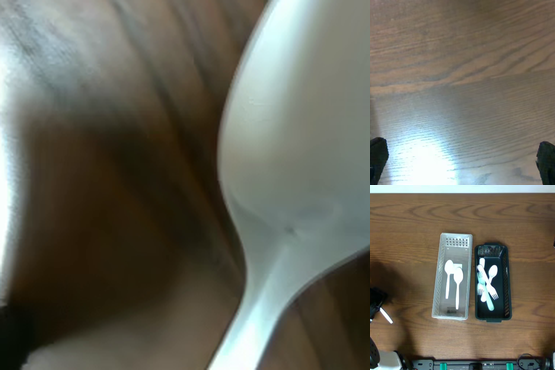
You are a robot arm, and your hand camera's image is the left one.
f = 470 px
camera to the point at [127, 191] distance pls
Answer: Roughly 8.4cm.
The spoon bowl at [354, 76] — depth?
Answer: Roughly 7.4cm.
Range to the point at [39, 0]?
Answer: Roughly 7.1cm.
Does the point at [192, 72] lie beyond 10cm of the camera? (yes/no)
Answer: No.
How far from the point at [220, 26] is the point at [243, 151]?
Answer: Roughly 2.1cm.
